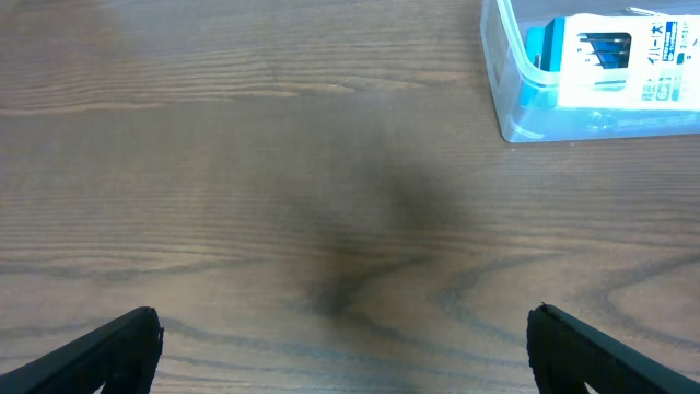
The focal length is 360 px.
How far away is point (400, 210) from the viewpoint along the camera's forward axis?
12.28 inches

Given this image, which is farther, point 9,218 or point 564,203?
point 9,218

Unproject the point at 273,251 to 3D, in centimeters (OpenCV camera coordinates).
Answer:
(-6.9, 4.7, 30.9)

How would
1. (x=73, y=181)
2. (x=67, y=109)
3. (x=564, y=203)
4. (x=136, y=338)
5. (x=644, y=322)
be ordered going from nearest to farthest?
1. (x=136, y=338)
2. (x=644, y=322)
3. (x=564, y=203)
4. (x=73, y=181)
5. (x=67, y=109)

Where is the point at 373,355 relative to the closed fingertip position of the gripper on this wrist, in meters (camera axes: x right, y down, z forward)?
(0.016, 0.084, 0.170)

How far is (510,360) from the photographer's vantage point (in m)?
0.25

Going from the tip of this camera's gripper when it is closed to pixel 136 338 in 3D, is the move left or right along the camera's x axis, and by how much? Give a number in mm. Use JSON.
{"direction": "left", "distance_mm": 49}

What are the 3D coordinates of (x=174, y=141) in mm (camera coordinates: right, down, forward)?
(-189, -59, 375)

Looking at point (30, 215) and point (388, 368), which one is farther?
point (30, 215)

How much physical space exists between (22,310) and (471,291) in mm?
390

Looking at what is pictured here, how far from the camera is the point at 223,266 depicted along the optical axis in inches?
12.15

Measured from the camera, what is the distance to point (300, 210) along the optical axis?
32.3 cm

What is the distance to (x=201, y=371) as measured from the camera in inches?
10.79

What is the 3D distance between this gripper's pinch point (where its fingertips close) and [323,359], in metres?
0.20

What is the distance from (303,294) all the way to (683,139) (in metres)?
0.36

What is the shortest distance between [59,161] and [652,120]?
0.57 m

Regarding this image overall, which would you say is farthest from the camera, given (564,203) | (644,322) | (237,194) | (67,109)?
(67,109)

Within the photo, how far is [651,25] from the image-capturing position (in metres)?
0.29

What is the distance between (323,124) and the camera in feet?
1.19

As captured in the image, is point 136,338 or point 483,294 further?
point 483,294

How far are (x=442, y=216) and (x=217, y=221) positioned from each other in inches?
8.03

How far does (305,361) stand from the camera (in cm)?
26.9

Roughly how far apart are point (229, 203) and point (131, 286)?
110mm

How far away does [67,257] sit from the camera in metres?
0.33

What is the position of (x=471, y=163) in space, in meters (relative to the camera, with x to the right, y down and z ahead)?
(0.109, -0.031, 0.323)

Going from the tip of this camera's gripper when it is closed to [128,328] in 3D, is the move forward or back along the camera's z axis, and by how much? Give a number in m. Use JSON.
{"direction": "back", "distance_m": 0.018}

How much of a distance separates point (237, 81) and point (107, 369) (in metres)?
0.38
